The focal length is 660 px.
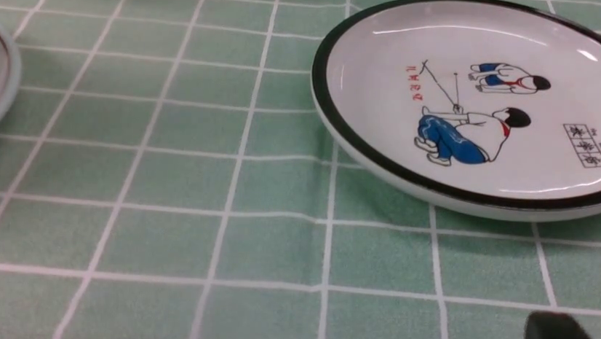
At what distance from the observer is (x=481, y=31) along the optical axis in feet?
1.342

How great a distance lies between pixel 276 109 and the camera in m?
0.346

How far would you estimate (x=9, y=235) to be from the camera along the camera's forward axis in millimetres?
275

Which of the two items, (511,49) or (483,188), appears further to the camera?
(511,49)

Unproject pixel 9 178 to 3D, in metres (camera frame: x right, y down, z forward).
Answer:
(-0.126, 0.004, 0.298)

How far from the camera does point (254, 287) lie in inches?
10.50

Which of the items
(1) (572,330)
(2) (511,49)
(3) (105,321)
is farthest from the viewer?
(2) (511,49)

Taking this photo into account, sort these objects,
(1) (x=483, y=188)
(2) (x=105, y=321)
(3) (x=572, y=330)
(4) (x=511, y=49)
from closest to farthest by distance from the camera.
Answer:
(3) (x=572, y=330)
(2) (x=105, y=321)
(1) (x=483, y=188)
(4) (x=511, y=49)

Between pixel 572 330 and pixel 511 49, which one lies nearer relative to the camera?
pixel 572 330

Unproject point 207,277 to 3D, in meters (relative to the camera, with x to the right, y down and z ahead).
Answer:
(-0.037, 0.043, 0.267)

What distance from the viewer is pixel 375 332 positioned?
0.254m

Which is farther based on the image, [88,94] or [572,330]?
[88,94]

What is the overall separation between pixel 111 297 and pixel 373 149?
0.415ft

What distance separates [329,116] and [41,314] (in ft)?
0.486

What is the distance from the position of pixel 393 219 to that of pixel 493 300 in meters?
0.058

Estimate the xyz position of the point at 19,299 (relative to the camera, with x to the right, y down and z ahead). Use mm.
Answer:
(-103, 48, 253)

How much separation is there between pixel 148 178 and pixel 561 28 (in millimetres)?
255

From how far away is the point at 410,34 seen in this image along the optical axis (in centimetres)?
40.3

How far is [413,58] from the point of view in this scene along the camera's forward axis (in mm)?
385

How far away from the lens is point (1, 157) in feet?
1.008

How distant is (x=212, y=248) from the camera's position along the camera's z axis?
277 mm

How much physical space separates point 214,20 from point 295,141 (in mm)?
117

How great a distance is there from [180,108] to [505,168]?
16.6 centimetres
